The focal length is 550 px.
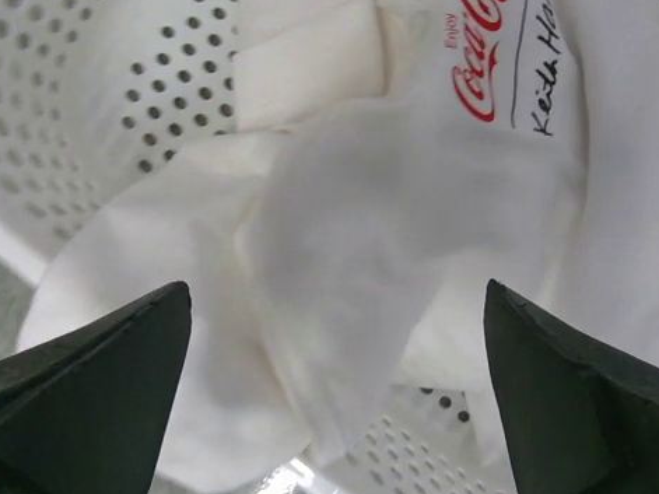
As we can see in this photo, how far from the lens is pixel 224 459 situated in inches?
6.72

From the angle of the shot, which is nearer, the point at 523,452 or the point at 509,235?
the point at 523,452

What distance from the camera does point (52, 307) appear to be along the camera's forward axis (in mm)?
169

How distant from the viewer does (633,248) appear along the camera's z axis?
187mm

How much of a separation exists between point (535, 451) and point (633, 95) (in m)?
0.14

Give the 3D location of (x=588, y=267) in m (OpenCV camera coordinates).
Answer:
(0.091, 0.007, 0.188)

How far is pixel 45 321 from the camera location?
169 millimetres

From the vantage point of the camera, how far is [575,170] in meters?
0.19

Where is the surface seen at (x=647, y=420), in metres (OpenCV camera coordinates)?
(0.038, 0.021, 0.065)

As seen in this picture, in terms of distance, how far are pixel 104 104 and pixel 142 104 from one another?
1.6 centimetres

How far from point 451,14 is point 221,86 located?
117 millimetres

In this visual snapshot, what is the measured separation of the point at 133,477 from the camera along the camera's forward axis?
117 millimetres

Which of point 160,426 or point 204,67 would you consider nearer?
point 160,426

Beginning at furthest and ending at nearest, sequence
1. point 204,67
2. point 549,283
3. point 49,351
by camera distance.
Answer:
point 204,67 > point 549,283 > point 49,351

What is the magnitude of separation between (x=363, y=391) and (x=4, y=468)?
0.12 metres

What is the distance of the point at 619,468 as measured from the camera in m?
0.07

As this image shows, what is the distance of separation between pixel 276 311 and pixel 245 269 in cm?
1.8

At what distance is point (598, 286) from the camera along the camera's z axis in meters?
0.19

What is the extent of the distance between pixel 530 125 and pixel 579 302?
0.213 feet

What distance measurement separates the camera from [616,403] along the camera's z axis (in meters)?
0.07

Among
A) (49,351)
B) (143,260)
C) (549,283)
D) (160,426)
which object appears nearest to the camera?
(49,351)

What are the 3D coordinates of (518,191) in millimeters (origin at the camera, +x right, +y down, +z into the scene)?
(63, -19, 180)

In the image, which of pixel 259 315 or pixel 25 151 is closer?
pixel 259 315
